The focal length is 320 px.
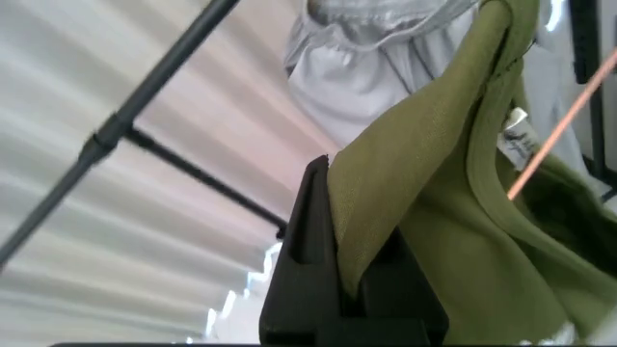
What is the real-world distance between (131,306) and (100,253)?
369 millimetres

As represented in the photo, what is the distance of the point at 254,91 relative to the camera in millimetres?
1196

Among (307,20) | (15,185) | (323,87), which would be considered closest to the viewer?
(307,20)

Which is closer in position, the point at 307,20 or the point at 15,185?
the point at 307,20

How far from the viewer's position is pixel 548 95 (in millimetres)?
435

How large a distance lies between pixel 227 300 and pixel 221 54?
4.428 ft

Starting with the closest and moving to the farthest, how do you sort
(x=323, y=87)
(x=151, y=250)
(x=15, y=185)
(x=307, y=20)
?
(x=307, y=20) < (x=323, y=87) < (x=15, y=185) < (x=151, y=250)

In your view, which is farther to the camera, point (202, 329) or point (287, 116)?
point (202, 329)

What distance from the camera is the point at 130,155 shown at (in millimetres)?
1175

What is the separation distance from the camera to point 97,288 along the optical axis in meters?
1.385

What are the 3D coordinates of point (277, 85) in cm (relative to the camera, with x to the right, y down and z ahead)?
(-11.2, -34.8, 121.3)

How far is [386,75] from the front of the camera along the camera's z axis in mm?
540

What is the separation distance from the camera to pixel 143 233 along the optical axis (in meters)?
1.358

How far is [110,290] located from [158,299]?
0.774 feet

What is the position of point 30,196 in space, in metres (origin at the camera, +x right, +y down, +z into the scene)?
(-0.990, 0.075, 1.114)

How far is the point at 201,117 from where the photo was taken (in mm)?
1181

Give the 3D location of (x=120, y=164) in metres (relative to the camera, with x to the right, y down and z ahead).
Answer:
(-0.701, -0.041, 1.179)

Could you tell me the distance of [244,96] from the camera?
119.5cm

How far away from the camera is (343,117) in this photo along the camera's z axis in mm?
656

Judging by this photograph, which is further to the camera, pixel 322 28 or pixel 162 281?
pixel 162 281

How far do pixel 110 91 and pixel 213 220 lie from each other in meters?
0.702

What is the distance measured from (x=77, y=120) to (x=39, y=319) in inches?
36.94

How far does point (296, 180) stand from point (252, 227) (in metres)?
0.345
